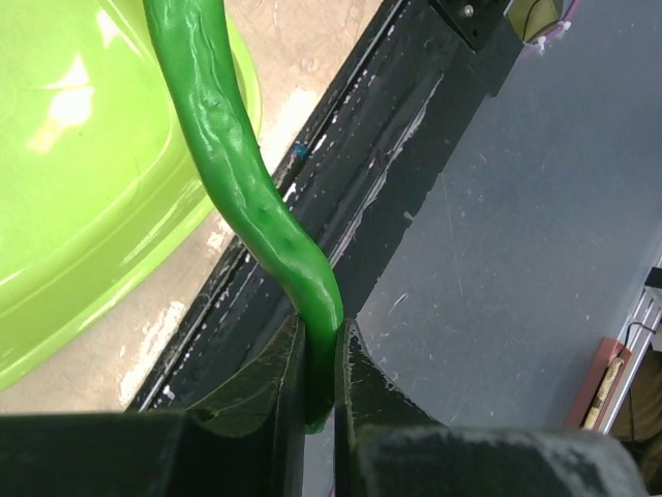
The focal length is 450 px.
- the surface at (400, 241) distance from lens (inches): 15.4
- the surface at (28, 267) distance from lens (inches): 10.6
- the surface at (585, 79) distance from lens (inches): 18.8
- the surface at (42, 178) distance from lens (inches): 10.5
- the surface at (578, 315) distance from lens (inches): 21.1
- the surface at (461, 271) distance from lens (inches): 17.0
